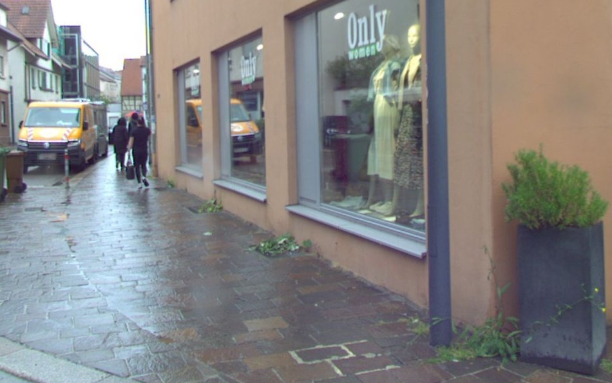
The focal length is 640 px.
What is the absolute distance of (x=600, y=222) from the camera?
3.73m

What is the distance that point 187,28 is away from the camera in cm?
1267

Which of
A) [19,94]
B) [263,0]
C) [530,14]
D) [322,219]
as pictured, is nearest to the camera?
[530,14]

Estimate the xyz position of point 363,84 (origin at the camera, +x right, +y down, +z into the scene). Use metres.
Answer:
(0.66, -1.22, 7.55)

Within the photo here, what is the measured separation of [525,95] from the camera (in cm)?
410

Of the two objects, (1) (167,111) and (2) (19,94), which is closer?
(1) (167,111)

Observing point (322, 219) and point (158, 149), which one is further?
point (158, 149)

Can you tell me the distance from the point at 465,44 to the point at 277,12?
3.80 meters

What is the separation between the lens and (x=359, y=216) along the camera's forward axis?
627 cm

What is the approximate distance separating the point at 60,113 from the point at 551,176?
63.7 feet

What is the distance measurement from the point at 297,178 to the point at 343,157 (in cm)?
76

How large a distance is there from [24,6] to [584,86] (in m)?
53.3

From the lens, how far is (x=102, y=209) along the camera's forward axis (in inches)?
455

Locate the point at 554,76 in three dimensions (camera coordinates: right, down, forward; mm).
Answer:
(1580, -721, 4180)

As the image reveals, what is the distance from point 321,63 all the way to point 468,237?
6.32m

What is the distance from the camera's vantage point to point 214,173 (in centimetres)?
1123

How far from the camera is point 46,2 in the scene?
49884 mm

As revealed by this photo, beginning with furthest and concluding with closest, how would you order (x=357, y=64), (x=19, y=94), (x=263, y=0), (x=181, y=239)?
(x=19, y=94) → (x=181, y=239) → (x=263, y=0) → (x=357, y=64)

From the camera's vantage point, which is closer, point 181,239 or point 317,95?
point 317,95

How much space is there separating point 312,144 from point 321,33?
1206mm

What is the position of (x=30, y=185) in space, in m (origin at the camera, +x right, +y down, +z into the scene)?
(-7.22, -0.15, 16.44)

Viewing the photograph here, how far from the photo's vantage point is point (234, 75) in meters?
10.5

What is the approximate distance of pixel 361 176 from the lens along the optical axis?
7.48m
